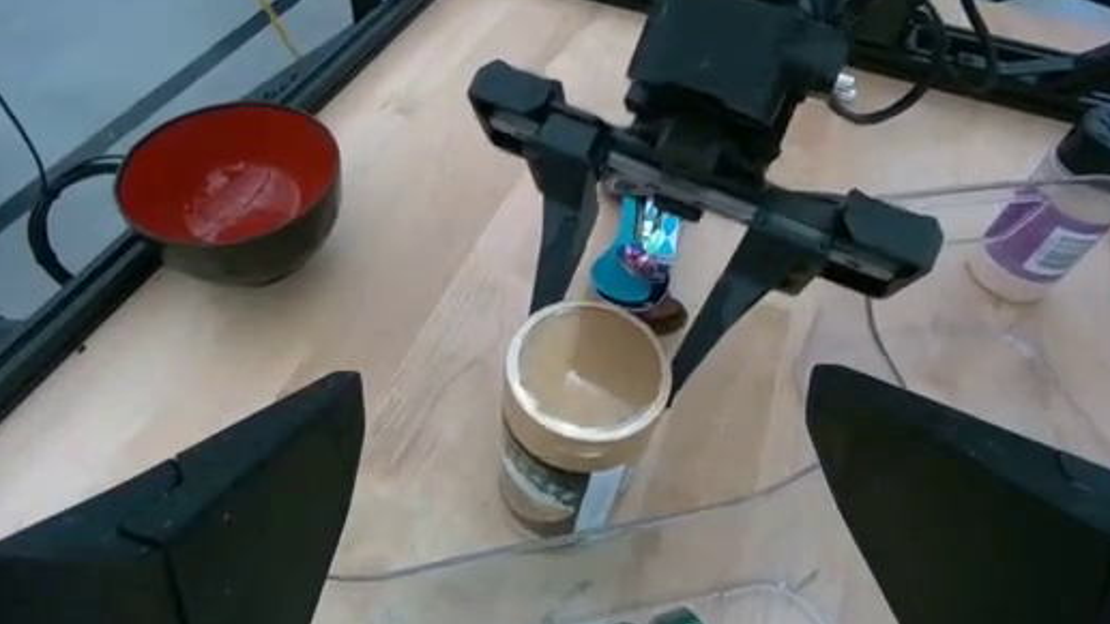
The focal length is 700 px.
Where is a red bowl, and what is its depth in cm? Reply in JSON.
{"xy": [226, 185], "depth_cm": 38.8}
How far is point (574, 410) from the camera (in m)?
0.231
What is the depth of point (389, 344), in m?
0.371
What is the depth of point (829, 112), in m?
0.519
